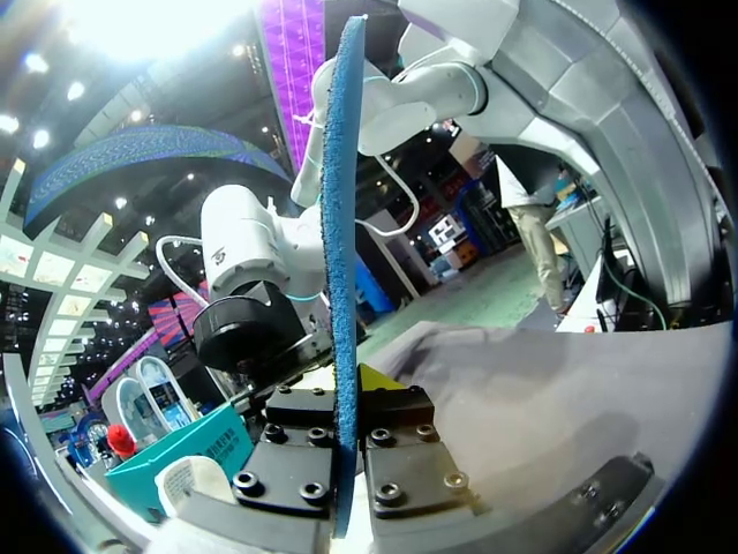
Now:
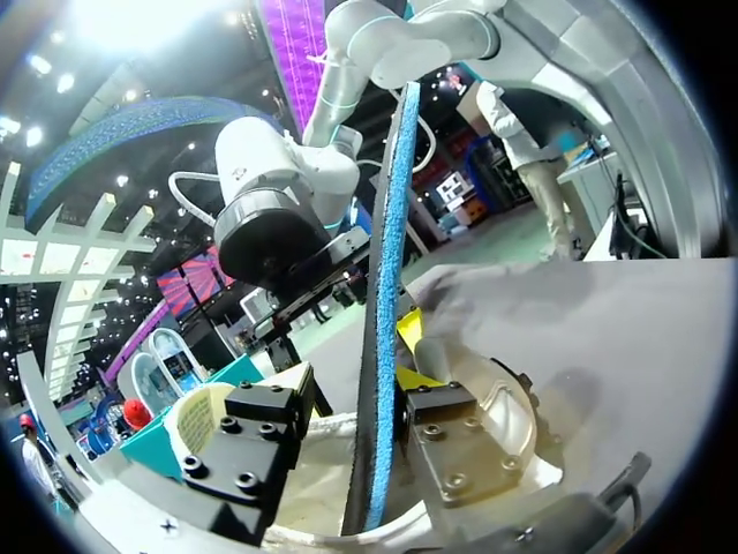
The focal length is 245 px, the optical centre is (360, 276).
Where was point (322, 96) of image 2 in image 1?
[308, 155]
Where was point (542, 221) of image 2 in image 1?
[533, 264]
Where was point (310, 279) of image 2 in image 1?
[279, 373]
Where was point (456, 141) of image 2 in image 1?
[449, 183]
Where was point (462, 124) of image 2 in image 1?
[455, 165]
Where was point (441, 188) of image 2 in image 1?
[433, 231]
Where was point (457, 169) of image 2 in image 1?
[449, 211]
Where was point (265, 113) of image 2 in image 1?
[263, 151]
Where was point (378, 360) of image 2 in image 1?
moved
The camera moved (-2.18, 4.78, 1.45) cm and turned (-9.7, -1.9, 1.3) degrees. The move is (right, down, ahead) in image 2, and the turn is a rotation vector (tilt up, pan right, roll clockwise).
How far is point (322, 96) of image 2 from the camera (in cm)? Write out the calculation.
In image 1: (308, 155)
Lens distortion: too large to triangulate
Estimated depth ≈ 40.5 cm
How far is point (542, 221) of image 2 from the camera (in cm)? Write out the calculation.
In image 1: (533, 264)
Lens distortion: too large to triangulate
Estimated depth ≈ 259.8 cm
